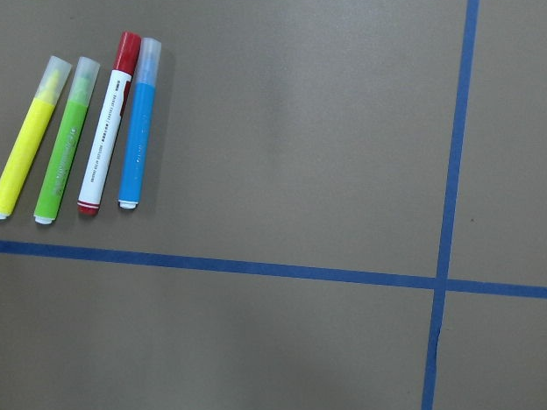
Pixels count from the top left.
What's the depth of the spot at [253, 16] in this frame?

33.1 centimeters.

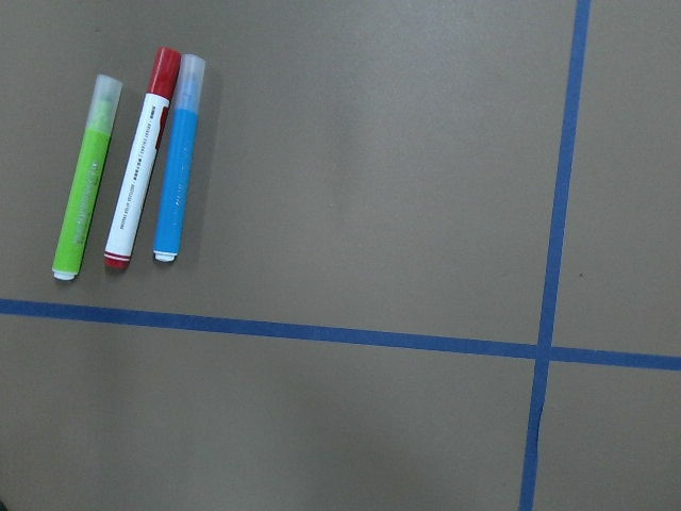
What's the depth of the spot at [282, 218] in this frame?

33.4 centimeters.

